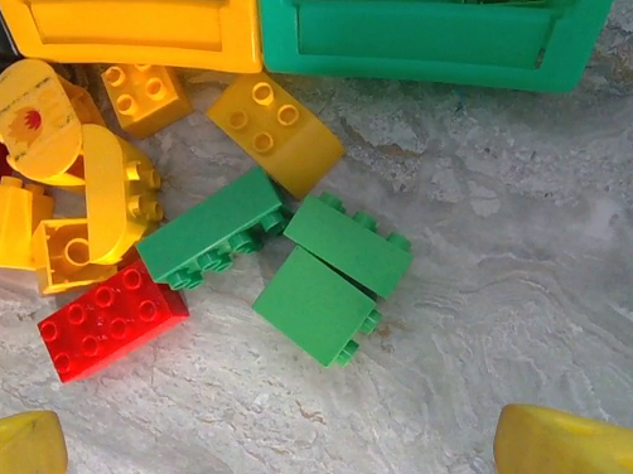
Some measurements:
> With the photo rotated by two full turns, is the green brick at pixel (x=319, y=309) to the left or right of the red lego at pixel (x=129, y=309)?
right
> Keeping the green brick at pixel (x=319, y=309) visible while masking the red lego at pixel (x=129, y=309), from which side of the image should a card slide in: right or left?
left
